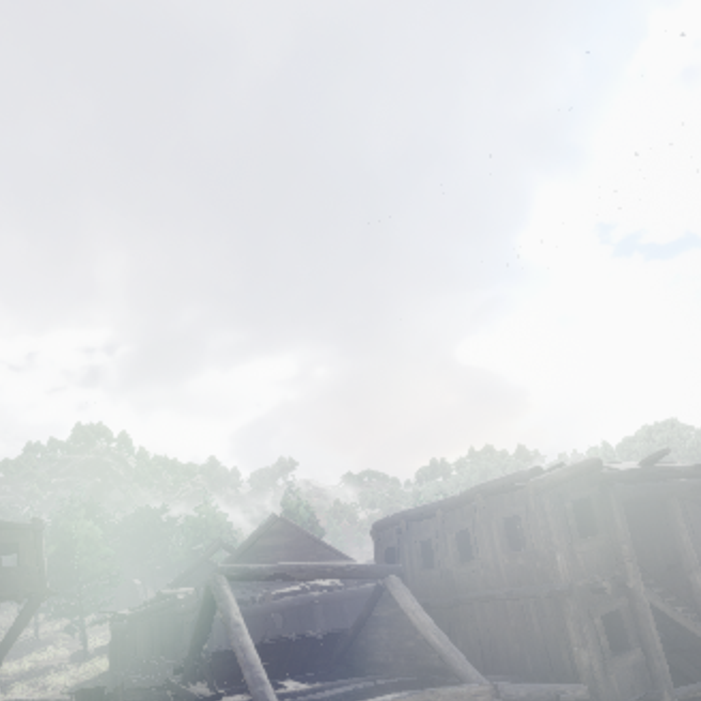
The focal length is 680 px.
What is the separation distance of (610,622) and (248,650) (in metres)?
9.65

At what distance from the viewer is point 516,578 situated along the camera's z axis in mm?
17654

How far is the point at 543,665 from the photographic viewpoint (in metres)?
16.5

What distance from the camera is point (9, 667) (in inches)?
1585

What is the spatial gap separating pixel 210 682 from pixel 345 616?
17962mm

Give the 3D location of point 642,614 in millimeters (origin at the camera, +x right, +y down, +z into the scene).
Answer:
(7279, 6749, 16674)

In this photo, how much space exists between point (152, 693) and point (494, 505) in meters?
9.83

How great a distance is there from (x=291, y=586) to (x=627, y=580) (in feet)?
56.5

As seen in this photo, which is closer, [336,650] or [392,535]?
[336,650]

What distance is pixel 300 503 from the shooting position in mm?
52263

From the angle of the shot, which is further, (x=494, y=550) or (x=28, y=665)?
(x=28, y=665)

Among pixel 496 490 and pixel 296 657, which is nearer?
pixel 496 490

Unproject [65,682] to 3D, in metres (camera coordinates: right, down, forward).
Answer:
(-15.96, 18.94, 36.70)

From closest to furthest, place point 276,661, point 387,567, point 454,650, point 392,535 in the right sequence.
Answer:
point 454,650
point 387,567
point 276,661
point 392,535

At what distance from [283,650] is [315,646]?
3.18 ft

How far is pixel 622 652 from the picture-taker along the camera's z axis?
1621 cm

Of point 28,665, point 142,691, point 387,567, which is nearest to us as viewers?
point 142,691

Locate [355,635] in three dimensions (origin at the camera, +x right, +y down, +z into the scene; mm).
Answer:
(161, 8723, 19828)

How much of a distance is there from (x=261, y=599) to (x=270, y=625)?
2.62 m

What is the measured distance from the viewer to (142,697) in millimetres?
14136

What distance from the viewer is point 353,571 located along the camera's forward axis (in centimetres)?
1830

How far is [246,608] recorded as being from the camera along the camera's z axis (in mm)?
28013

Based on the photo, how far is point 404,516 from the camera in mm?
22622
